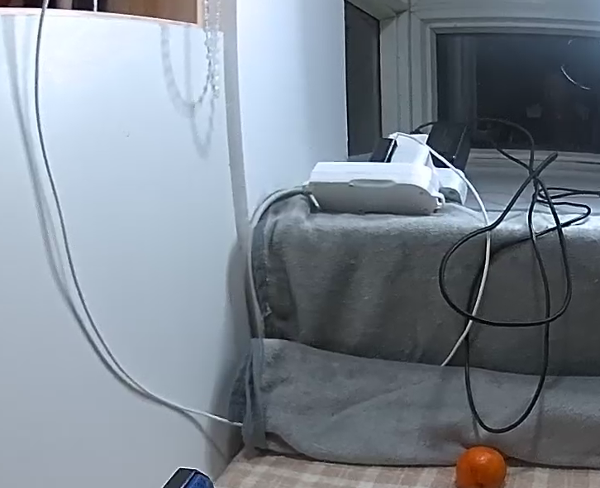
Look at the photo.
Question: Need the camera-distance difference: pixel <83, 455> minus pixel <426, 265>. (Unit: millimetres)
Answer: -129

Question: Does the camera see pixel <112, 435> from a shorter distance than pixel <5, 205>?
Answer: no

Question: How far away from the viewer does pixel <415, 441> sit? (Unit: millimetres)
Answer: 408

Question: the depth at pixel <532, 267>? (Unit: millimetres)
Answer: 394

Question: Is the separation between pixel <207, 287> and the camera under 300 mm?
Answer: no

